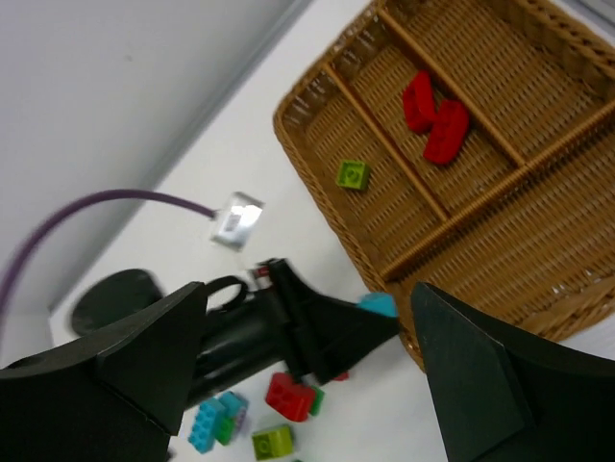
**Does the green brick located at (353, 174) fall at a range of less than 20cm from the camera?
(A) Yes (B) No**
B

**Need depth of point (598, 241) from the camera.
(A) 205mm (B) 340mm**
B

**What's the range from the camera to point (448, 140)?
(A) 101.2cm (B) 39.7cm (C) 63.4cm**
B

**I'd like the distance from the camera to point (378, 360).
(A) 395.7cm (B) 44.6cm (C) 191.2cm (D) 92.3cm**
B

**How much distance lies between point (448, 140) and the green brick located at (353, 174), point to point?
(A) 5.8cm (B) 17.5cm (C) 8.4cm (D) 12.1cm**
D

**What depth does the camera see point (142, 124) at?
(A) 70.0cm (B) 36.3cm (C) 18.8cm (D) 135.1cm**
A

